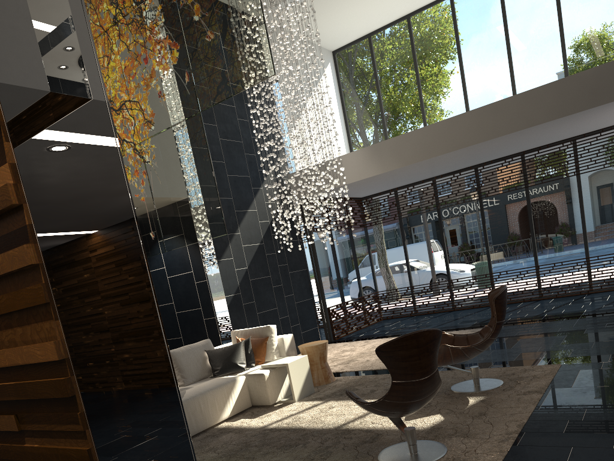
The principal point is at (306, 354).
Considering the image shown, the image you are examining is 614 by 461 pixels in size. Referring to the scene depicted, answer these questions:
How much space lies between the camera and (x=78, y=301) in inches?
51.6

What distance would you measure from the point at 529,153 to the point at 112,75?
8.92 m

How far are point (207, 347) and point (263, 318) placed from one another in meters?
2.42

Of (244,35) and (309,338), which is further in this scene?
(309,338)

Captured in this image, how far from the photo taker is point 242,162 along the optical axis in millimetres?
8506

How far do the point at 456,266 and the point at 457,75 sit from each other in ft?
11.9

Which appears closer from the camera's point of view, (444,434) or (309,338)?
(444,434)

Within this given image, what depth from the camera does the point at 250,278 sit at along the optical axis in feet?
27.8

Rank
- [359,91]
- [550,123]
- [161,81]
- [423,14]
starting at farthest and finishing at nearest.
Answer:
[359,91]
[423,14]
[550,123]
[161,81]

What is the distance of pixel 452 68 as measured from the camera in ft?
32.7

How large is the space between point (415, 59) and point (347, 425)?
8.80m

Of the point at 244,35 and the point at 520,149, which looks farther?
the point at 520,149

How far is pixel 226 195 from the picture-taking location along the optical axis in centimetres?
814

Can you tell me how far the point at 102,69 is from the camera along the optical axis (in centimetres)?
269

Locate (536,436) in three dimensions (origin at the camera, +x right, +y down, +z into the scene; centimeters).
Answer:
(158, 56, 356)

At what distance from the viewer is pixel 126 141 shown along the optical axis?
107 inches

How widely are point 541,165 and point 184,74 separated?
8.83 meters

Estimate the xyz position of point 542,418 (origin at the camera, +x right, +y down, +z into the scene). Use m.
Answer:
(1.76, 0.48, 3.87)

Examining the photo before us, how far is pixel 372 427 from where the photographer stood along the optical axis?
443cm

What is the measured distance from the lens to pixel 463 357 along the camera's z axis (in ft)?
15.8

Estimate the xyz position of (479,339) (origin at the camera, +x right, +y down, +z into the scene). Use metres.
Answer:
(1.70, -0.15, 5.09)

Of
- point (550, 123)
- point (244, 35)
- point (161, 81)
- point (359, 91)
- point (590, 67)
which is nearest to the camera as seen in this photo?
point (244, 35)

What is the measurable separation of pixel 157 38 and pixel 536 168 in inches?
348
